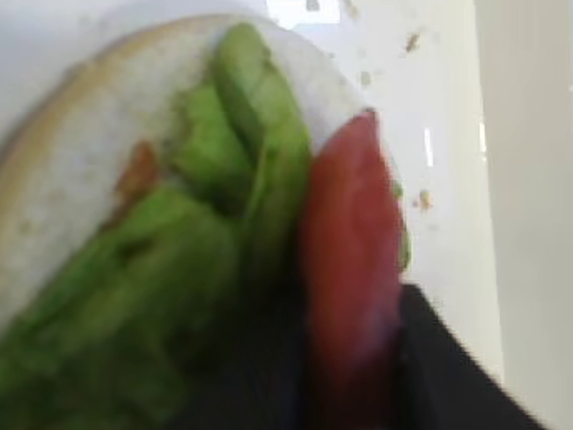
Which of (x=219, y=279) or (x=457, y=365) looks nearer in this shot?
(x=457, y=365)

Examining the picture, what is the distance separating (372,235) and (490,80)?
0.397 feet

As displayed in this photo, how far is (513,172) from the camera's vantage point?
220 mm

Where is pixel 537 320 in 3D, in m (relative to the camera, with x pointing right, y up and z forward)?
(0.073, -0.031, 0.236)

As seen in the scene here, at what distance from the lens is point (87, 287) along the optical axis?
111 mm

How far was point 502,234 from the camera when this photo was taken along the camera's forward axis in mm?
229

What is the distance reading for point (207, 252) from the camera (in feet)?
0.371

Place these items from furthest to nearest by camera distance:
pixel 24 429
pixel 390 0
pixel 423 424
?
pixel 390 0 → pixel 24 429 → pixel 423 424

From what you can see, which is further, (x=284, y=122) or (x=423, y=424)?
(x=284, y=122)

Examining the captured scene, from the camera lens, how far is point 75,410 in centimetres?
10.7

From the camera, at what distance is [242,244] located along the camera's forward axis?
0.115 m

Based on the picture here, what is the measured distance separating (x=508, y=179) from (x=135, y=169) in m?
0.132

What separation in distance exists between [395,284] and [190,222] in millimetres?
29

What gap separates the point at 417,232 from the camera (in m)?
0.201

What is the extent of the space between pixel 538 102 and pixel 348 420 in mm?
133

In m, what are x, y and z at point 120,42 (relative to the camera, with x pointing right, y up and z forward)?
(-0.026, 0.027, 0.128)

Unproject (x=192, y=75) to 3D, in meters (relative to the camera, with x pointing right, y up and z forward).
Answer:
(-0.015, 0.021, 0.126)

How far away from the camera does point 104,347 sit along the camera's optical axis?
0.353 feet

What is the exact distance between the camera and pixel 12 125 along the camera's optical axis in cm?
11.8

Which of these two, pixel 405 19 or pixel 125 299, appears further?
pixel 405 19

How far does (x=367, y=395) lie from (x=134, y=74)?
0.057m

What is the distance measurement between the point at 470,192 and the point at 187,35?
114 millimetres

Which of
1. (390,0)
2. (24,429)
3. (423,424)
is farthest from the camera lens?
(390,0)
